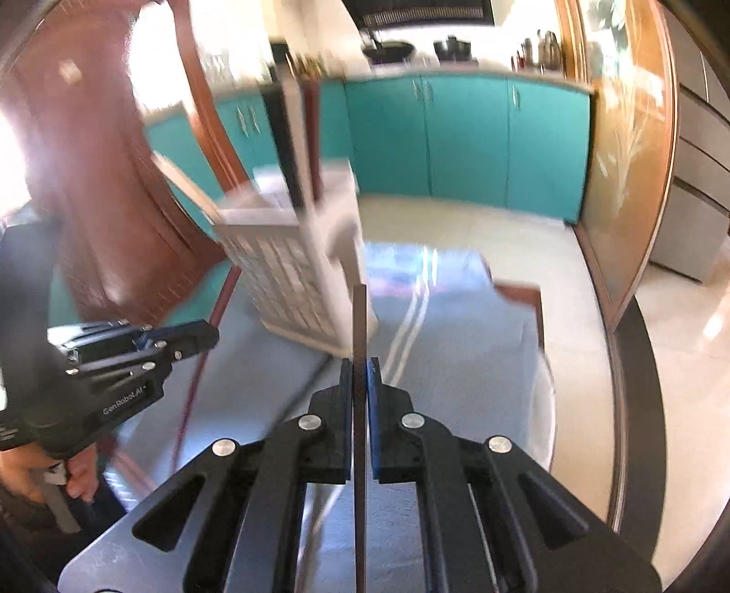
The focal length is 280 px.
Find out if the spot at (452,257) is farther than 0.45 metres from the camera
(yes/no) No.
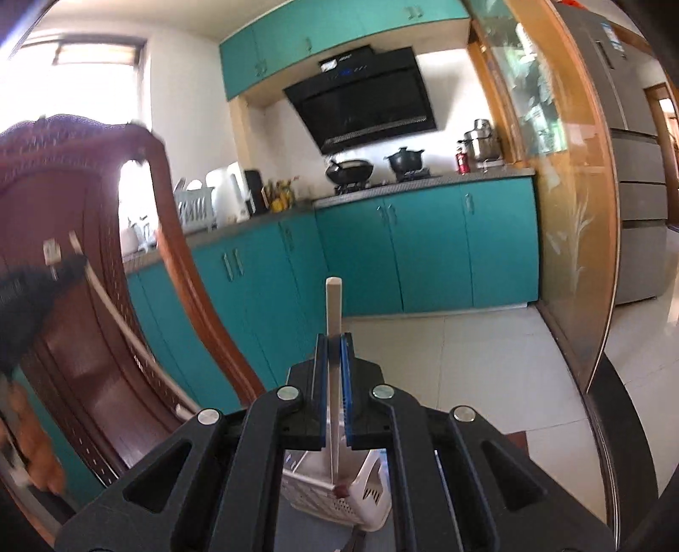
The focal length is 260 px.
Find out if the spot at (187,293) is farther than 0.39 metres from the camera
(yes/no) No.
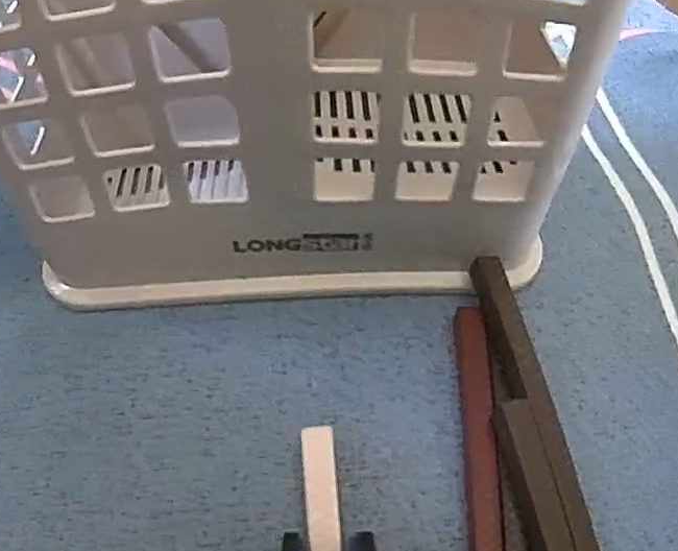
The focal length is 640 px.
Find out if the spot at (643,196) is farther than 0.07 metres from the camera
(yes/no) Yes.
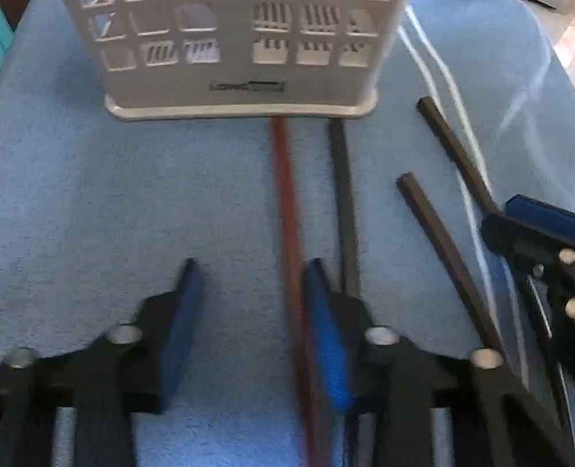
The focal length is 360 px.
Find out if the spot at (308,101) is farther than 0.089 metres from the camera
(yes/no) Yes.
